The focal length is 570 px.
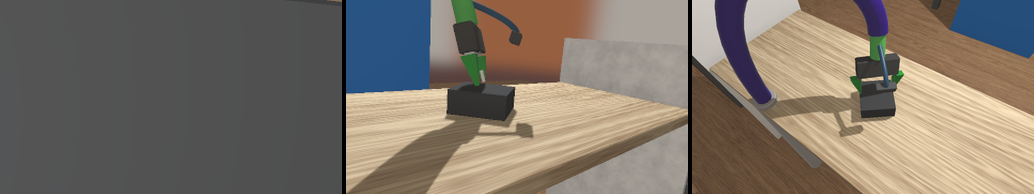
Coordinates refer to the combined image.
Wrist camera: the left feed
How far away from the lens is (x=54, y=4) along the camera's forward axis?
3.84 inches

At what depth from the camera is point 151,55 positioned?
102 millimetres

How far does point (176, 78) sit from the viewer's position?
0.10 m

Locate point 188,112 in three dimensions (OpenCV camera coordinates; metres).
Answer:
(0.003, 0.003, 0.104)

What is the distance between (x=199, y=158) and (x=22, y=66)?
36 mm

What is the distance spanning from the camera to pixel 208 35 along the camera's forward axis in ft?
0.34

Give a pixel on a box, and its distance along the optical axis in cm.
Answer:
[124, 175], 10.4 cm

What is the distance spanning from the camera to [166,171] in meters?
0.10

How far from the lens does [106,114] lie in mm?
102

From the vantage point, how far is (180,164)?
0.347 feet

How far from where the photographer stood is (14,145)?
10.0cm

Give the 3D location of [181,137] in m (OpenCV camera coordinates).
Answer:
(0.002, 0.007, 0.105)
